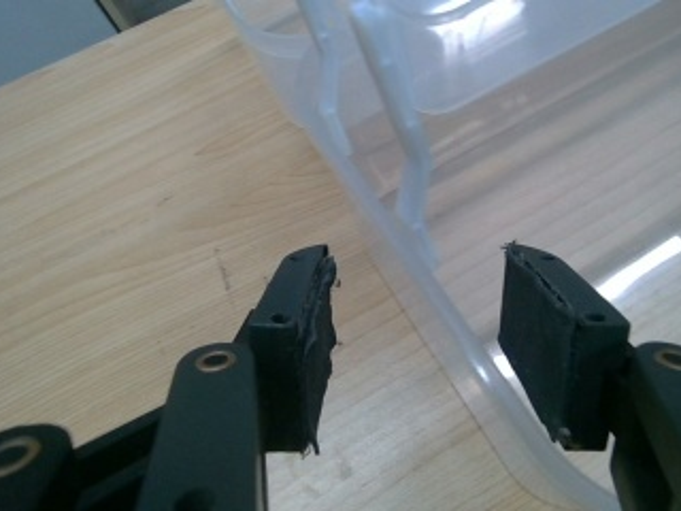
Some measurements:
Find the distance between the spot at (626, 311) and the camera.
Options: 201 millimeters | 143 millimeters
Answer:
201 millimeters
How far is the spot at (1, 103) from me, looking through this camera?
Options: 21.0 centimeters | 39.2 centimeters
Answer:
39.2 centimeters
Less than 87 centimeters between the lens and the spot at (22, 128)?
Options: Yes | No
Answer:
Yes
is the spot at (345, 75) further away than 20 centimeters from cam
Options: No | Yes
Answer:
Yes
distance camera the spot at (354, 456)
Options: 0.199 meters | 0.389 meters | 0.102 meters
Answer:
0.199 meters
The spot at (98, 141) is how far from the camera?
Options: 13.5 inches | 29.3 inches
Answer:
13.5 inches
